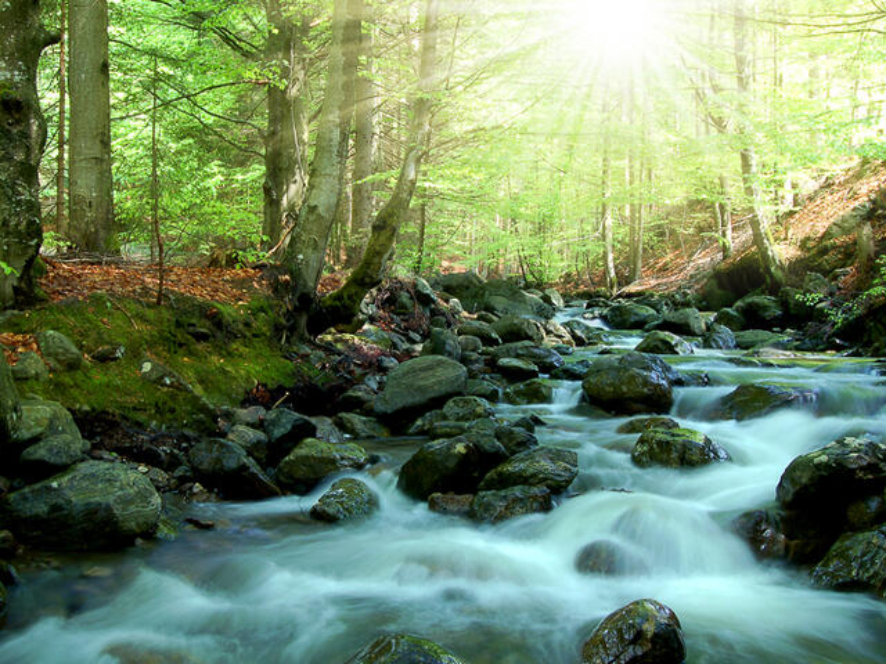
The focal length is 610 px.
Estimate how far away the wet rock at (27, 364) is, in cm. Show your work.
Edge pixels: (11, 369), (48, 369)
True size ≈ 31.6 cm
Size in the image = 48 − 11 = 37 px
Distance = focal length × true size ÷ size in the image = 610 × 31.6 ÷ 37 = 521.0 cm
